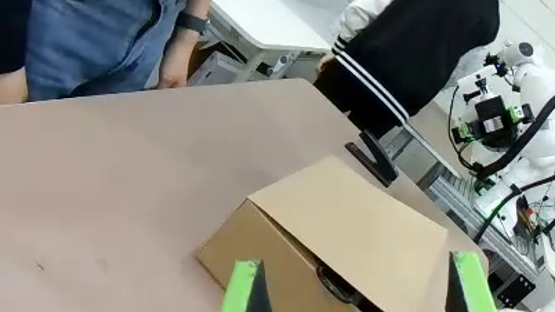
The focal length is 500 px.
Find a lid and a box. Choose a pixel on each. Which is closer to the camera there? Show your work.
Lid: pixel (377, 242), depth ≈ 52.1 cm
Box: pixel (327, 232), depth ≈ 46.6 cm
Compare the depths: 46.6 < 52.1
Closer to the camera: box
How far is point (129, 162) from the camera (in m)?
0.494
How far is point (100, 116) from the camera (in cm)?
51.6
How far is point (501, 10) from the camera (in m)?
3.101
